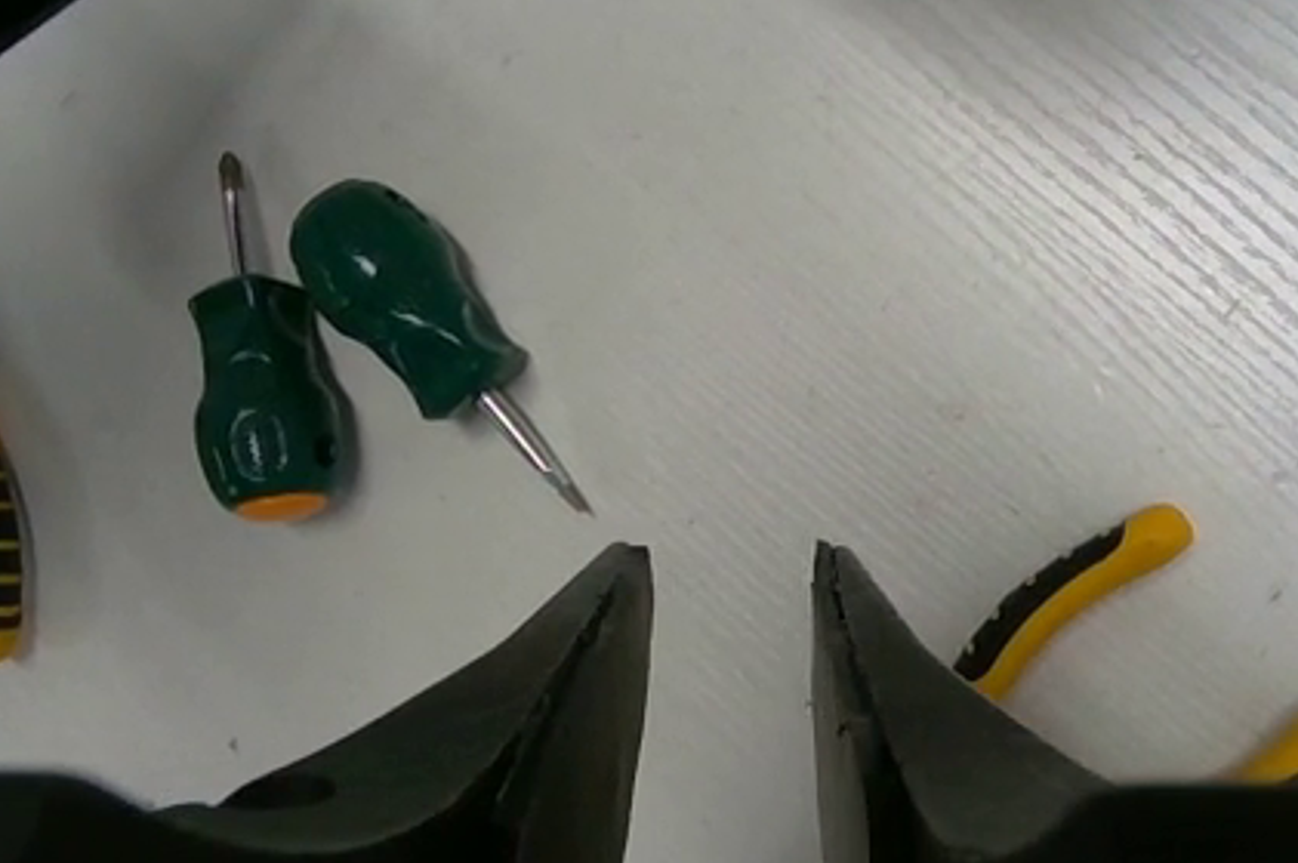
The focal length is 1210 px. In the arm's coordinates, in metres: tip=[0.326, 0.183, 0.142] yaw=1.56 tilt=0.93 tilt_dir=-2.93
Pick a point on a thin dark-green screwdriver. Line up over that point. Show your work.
Thin dark-green screwdriver: at (386, 275)
Where the gripper would land: (916, 522)
Error right in the picture ≈ -0.120 m
Error up in the picture ≈ 0.057 m
Picture right, in the arm's axes = (cos(yaw), sin(yaw)) = (cos(1.56), sin(1.56)) = (0.011, 1.000)
Picture up, in the arm's axes = (-sin(yaw), cos(yaw)) = (-1.000, 0.011)
Move = error right · picture right + error up · picture up = -0.120 · (0.011, 1.000) + 0.057 · (-1.000, 0.011) = (-0.058, -0.119) m
New position = tip + move = (0.326, 0.183) + (-0.058, -0.119) = (0.268, 0.064) m
Length of the move = √((-0.058)² + (-0.119)²) = 0.132 m
Lined up to begin with (within 0.02 m)? 0.132 ≥ 0.02, so no
